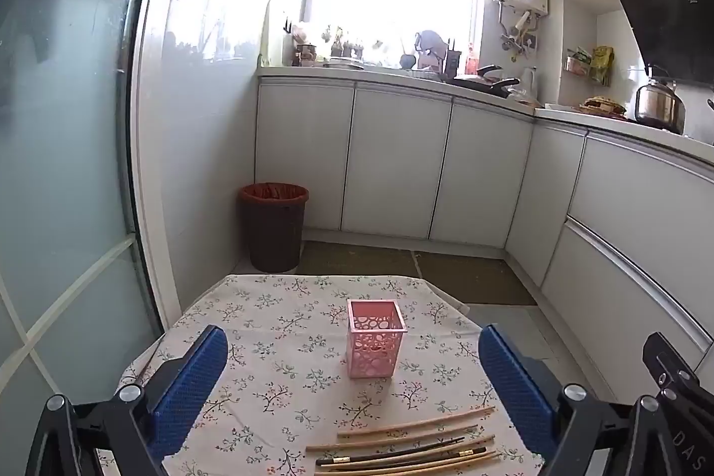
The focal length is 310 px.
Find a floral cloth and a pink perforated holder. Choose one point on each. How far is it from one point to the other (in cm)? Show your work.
Floral cloth: at (284, 392), depth ≈ 40.3 cm
Pink perforated holder: at (375, 334), depth ≈ 40.8 cm
Offset in the image plane ≈ 16.1 cm
Depth offset = 40.8 - 40.3 = 0.5 cm
Distance = sqrt(offset in the image plane^2 + depth offset^2) = sqrt(16.1^2 + 0.5^2) = 16.1 cm
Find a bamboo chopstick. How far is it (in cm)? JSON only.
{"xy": [487, 409], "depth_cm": 39.3}
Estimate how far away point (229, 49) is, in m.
0.795
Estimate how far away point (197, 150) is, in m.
0.759
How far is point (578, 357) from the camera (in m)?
0.800
